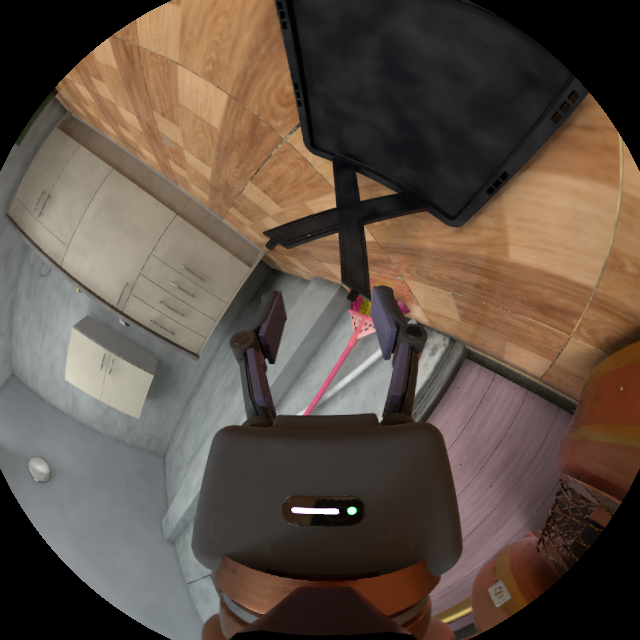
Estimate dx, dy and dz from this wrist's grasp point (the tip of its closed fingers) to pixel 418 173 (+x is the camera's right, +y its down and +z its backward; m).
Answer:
(0.105, -0.159, -0.045)

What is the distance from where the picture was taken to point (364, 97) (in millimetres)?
120

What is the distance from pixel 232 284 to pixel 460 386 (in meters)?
1.38

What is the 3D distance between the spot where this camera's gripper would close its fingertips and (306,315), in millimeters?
861

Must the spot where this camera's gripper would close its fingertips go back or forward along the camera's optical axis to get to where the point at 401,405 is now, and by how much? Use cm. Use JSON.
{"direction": "back", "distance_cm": 6.1}

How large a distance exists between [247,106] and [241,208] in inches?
23.61

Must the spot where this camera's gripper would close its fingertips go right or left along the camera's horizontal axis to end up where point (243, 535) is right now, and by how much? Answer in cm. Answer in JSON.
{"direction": "left", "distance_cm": 2.3}

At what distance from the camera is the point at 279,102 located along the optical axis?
0.17 m

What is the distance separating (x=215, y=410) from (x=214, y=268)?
1072 mm

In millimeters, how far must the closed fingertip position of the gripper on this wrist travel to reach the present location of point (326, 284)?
889

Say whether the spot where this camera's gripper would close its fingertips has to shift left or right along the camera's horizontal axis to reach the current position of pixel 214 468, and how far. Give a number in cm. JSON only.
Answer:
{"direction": "left", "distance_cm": 3.4}

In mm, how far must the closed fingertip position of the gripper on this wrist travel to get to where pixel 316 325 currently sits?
799

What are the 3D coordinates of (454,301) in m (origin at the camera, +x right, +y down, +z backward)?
(0.295, -0.041, -0.402)

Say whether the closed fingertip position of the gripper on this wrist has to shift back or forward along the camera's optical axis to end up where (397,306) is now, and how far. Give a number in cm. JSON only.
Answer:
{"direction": "back", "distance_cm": 2.0}

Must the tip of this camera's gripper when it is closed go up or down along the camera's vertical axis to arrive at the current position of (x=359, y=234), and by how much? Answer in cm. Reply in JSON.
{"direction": "up", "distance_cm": 8.7}

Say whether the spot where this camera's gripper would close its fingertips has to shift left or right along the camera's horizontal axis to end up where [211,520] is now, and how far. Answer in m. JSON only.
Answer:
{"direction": "left", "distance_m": 0.032}

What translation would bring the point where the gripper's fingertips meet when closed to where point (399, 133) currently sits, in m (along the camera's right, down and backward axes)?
(0.075, -0.182, -0.008)

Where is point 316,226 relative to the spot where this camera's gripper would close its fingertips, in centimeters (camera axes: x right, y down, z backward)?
(-0.9, -9.7, -8.1)

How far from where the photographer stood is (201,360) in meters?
1.92

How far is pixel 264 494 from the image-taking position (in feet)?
0.12
